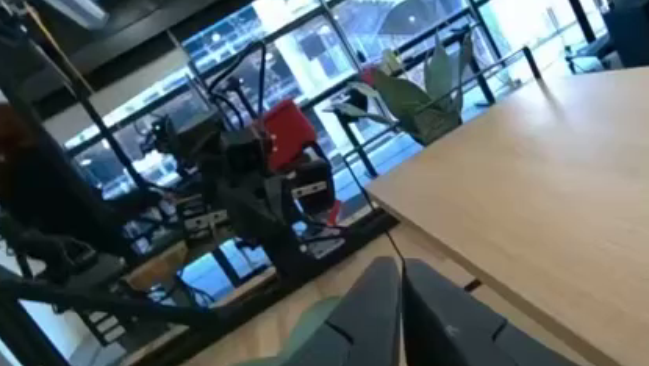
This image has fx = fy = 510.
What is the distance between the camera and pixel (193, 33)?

That's 407.2 centimeters.

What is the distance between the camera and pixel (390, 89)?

That's 64.4 centimeters.

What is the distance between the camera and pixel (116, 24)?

That's 405.6 centimeters.

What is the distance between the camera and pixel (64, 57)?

That's 408.8 centimeters.

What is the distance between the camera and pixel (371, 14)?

That's 404.0 centimeters.

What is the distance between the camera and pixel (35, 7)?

That's 403.9 centimeters.

